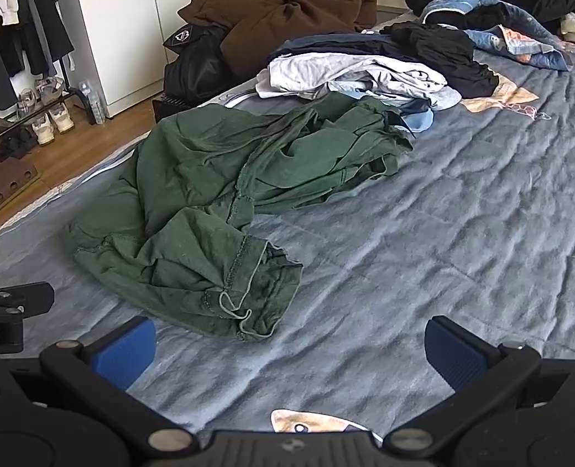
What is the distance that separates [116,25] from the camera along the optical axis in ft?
5.20

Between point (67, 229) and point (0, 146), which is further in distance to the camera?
point (0, 146)

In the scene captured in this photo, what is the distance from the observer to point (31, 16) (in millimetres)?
1251

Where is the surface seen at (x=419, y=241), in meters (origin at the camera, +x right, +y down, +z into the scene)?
(0.129, 0.008, 0.390)

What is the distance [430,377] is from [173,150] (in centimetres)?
35.1

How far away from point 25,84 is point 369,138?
193.7 centimetres

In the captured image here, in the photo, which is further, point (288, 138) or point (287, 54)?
point (287, 54)

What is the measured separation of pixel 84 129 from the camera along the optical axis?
177.3cm

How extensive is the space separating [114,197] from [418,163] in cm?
36.4

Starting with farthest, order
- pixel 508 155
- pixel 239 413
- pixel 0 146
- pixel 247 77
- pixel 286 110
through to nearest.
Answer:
pixel 0 146, pixel 247 77, pixel 286 110, pixel 508 155, pixel 239 413

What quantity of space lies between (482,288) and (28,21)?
1.77 meters

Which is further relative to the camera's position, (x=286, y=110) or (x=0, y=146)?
(x=0, y=146)

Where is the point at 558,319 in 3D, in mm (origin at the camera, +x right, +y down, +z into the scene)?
(241, 78, 304)

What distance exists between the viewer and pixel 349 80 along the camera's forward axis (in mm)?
564

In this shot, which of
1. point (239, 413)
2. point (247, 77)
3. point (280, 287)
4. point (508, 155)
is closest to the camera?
point (239, 413)

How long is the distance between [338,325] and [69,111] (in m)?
1.97

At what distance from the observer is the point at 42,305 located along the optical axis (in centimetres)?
20.7

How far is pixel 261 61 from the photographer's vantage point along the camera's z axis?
3.154 feet

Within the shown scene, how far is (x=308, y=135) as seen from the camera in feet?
1.38

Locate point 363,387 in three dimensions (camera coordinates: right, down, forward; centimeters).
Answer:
(5.6, 11.4, 28.7)

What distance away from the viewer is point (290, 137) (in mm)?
419

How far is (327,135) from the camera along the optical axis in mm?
420

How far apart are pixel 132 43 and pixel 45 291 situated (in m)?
1.85
